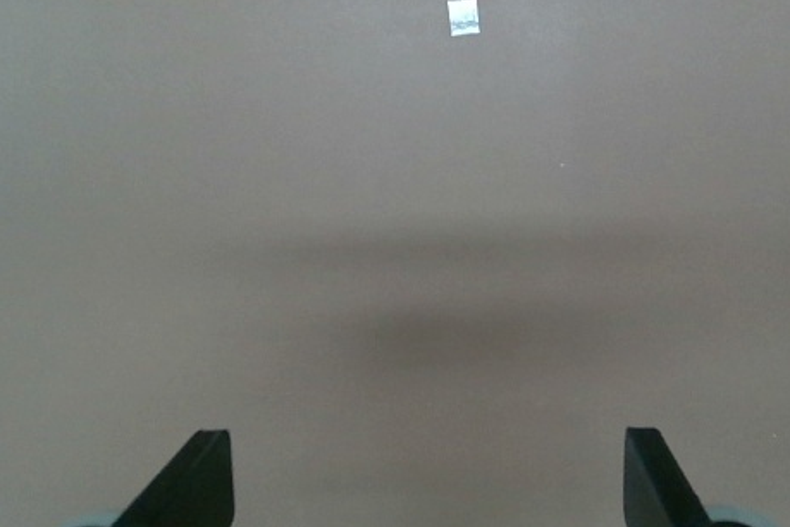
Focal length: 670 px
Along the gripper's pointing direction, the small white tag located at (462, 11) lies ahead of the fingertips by forty-one centimetres.
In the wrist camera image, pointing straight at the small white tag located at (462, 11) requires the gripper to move up.
